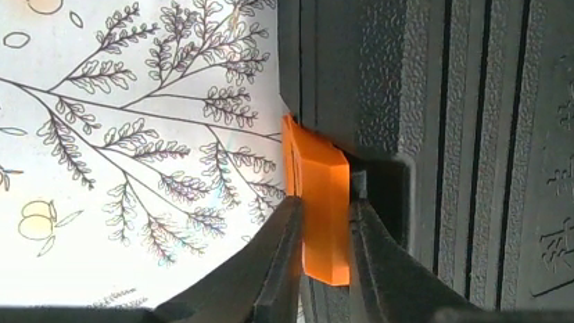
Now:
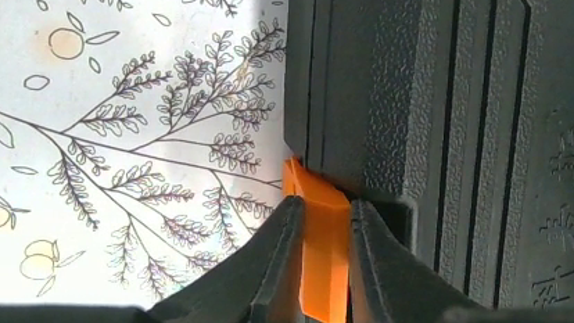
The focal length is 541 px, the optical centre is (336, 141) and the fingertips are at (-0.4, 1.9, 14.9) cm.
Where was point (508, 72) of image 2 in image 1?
[510, 17]
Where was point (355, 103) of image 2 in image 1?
[346, 57]
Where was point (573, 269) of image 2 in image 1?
out of view
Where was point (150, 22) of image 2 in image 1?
out of view
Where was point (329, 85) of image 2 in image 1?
[319, 39]
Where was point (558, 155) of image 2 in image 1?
[567, 104]
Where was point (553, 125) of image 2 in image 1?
[562, 72]
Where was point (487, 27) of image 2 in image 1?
out of view
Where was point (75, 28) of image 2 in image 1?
out of view
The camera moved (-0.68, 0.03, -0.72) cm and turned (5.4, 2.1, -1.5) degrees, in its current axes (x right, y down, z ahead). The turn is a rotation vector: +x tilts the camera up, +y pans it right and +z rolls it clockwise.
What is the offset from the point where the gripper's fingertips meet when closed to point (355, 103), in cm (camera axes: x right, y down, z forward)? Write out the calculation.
Same point in image 1: (346, 57)
Lens distortion: small
With the camera's turn undone = (346, 57) rotated by (-5.4, -2.1, 1.5) degrees = (328, 109)
Shift in x = 328 − 355 = -27 px
Pixels from centre = 328 − 336 = -8 px
Depth = (focal length × move right − pixels from centre × move ahead) ÷ shift = (541 × (-0.68) − (-8) × (-0.72)) ÷ (-27) = (-367.88 − 5.76) ÷ (-27) = -373.64 ÷ (-27) = 13.8 cm
Right of the camera = (x − centre x) × depth ÷ focal length = (355 − 336) × 13.8 ÷ 541 = 0.5 cm
Down from the camera = (y − centre y) × depth ÷ focal length = (103 − 141) × 13.8 ÷ 541 = -1.0 cm
From the fingertips = (right, down, depth) − fingertips = (0.5, -1.0, 13.8) − (-0.4, 1.9, 14.9) = (0.9, -2.9, -1.1) cm
If I closed now, would that point be between the fingertips? no
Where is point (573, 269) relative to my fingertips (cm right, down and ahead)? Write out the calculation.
Same point in image 1: out of view, so can't triangulate
Depth ≈ 17.8 cm
Right of the camera = (x − centre x) × depth ÷ focal length = (573 − 336) × 17.8 ÷ 541 = 7.8 cm
Down from the camera = (y − centre y) × depth ÷ focal length = (269 − 141) × 17.8 ÷ 541 = 4.2 cm
From the fingertips = (right, down, depth) − fingertips = (7.8, 4.2, 17.8) − (-0.4, 1.9, 14.9) = (8.2, 2.3, 2.9) cm
If I closed now, would that point be between the fingertips? no
